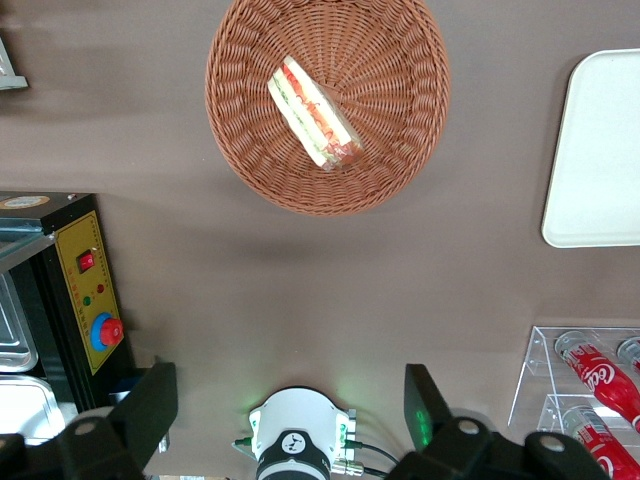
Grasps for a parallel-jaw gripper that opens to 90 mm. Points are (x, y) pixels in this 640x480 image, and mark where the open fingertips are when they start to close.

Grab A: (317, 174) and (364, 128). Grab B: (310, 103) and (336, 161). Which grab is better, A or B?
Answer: A

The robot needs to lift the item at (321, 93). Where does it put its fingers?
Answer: [[296, 149], [341, 104]]

